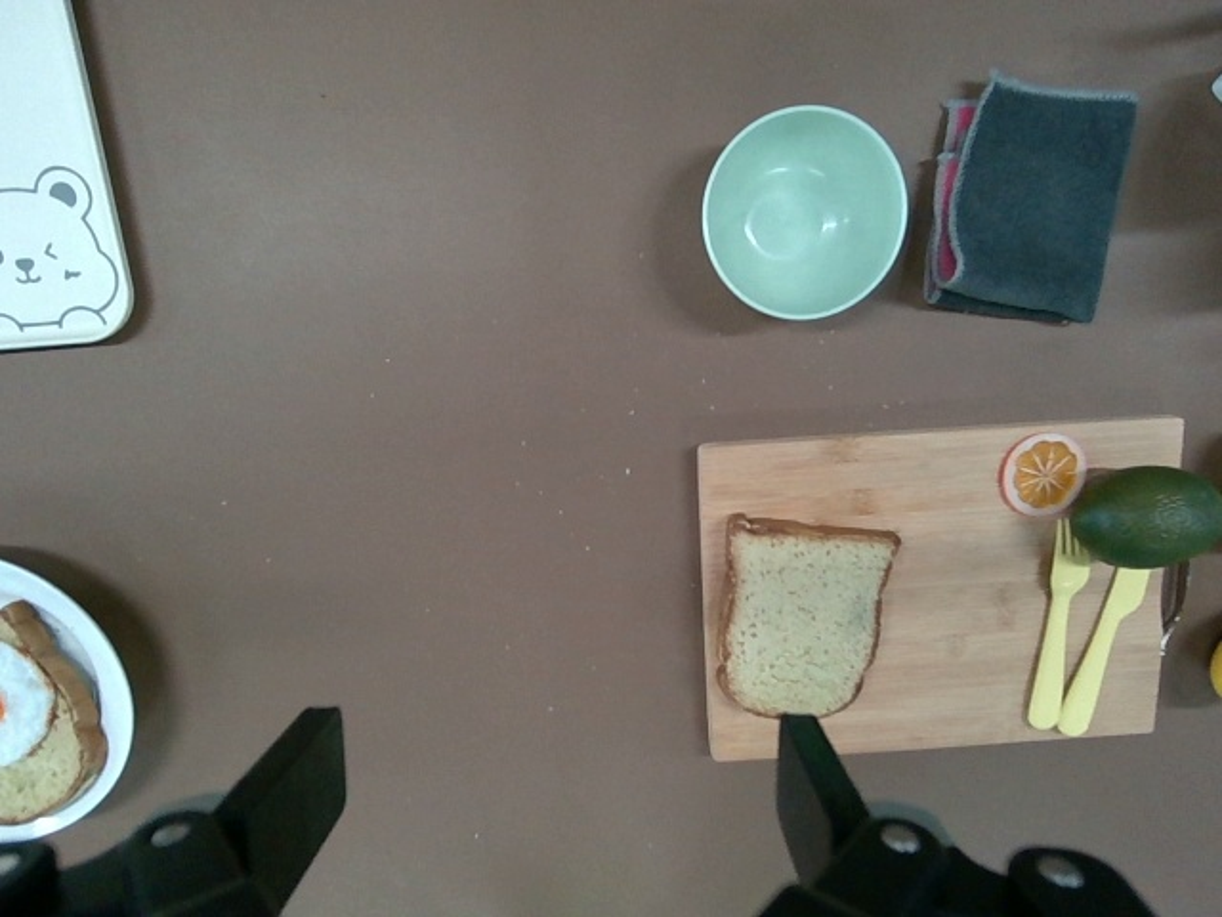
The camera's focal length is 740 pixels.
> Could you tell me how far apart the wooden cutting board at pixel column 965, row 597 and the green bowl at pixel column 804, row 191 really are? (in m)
0.300 meters
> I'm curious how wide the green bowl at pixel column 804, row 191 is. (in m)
0.117 meters
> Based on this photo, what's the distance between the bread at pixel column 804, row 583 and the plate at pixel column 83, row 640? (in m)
0.498 meters
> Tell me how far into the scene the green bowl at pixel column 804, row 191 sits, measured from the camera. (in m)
0.460 meters
